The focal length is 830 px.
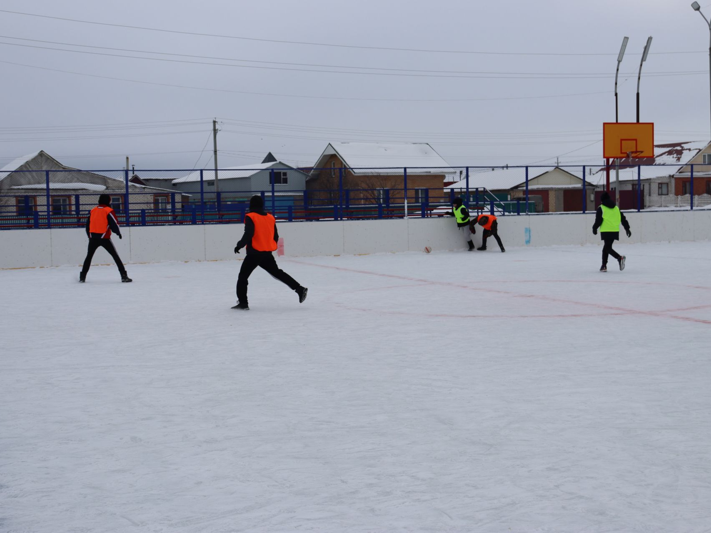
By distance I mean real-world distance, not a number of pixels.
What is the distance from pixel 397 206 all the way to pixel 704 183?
41321 mm

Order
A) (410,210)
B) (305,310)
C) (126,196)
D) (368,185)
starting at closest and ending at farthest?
(305,310) < (126,196) < (410,210) < (368,185)

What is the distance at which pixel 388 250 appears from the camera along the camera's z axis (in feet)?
78.4

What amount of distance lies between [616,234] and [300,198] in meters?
12.8

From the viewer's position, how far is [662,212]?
2684cm

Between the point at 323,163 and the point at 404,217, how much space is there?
1659 inches

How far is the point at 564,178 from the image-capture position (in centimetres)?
7185

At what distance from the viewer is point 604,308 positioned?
1043 centimetres

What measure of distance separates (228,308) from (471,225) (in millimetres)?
13759

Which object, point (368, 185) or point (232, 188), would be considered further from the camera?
point (232, 188)

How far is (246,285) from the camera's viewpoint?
10.7m

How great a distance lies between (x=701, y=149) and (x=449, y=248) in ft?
198

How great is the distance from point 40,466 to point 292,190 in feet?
72.1

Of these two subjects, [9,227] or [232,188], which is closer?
[9,227]

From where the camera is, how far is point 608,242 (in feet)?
51.0

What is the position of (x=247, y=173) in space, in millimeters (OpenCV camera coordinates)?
(-9007, -7736, 68783)

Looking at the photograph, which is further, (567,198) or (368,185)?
(567,198)

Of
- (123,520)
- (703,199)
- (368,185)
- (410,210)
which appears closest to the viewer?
(123,520)

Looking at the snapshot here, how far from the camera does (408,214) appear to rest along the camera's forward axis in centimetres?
2677

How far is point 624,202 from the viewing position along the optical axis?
56.3 metres

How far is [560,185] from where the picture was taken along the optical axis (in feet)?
229

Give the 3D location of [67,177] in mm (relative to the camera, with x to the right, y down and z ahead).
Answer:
(-18232, -5633, 51985)

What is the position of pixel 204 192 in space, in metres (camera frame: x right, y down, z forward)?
(-4.29, -2.10, 23.38)
